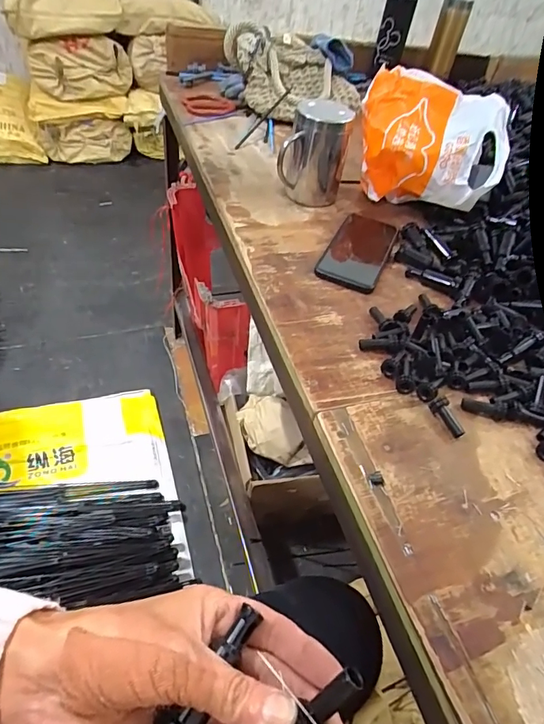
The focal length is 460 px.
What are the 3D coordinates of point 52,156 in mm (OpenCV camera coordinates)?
(-992, -932, 2059)

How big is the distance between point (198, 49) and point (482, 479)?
97.2cm

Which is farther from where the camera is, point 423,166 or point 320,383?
point 423,166

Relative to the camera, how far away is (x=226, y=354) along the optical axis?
3.700ft

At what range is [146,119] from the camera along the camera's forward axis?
6.511 feet

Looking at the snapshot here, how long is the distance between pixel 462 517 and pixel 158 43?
213.6 centimetres

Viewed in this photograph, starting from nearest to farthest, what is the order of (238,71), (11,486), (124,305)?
(238,71) < (11,486) < (124,305)

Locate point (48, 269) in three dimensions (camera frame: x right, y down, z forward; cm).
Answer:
(-78.9, -32.8, 160.4)

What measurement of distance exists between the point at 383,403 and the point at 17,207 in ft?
6.005

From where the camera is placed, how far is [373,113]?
60.0cm

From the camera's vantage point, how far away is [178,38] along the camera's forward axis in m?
0.908

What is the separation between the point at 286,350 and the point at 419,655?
0.272 meters

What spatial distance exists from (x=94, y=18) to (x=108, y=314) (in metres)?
1.214

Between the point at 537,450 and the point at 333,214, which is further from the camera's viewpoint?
the point at 333,214

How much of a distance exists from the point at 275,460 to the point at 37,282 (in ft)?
3.636

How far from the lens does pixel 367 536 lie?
34.3 cm

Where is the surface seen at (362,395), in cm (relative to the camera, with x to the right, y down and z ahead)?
(8.5, 3.2, 42.8)

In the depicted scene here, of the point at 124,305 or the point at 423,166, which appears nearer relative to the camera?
the point at 423,166

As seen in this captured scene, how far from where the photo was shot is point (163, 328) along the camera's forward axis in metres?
1.449

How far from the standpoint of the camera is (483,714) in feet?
0.885

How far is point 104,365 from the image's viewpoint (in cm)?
134.6

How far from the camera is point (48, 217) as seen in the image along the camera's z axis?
171.4cm

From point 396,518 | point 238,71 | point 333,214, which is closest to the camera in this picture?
point 396,518
